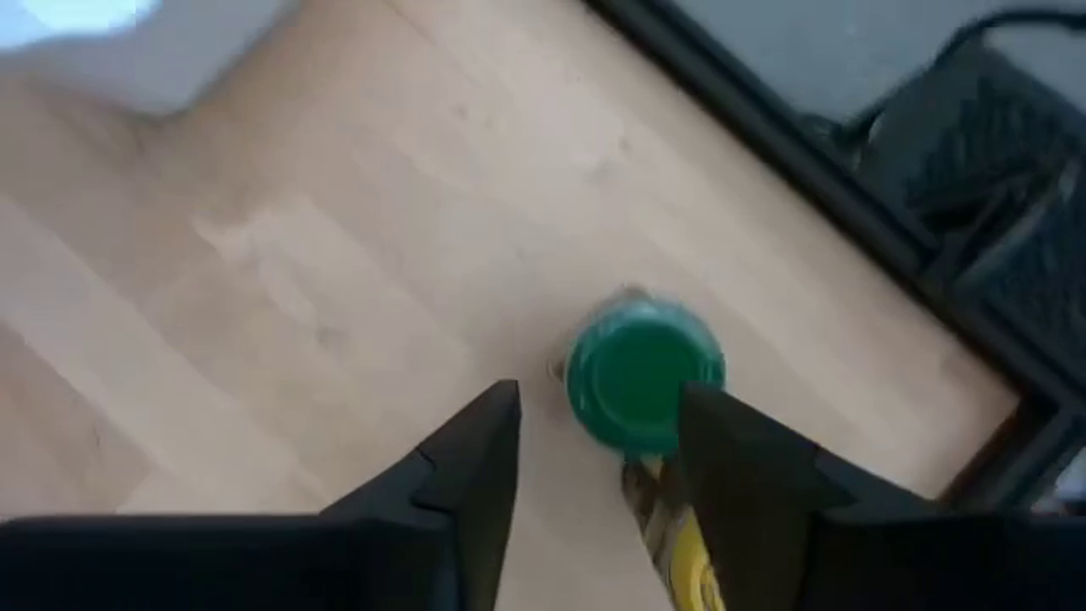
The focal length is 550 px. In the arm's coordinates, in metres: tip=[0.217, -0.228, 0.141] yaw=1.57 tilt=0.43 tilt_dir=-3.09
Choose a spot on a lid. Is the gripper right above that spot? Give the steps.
Lid: at (647, 348)
Where the gripper would land: (587, 387)
Gap right in the picture: about 0.016 m
Gap up in the picture: about 0.010 m
Picture right, in the arm's axes = (cos(yaw), sin(yaw)) = (cos(1.57), sin(1.57)) = (0.001, 1.000)
Picture up, in the arm's axes = (-sin(yaw), cos(yaw)) = (-1.000, 0.001)
Move = gap right * picture right + gap up * picture up = 0.016 * (0.001, 1.000) + 0.010 * (-1.000, 0.001) = (-0.010, 0.016) m
New position = tip + move = (0.217, -0.228) + (-0.010, 0.016) = (0.207, -0.212) m
Length of the move = sqrt((-0.010)^2 + 0.016^2) = 0.019 m
Lined up (within 0.02 m)? 0.019 < 0.02, so yes
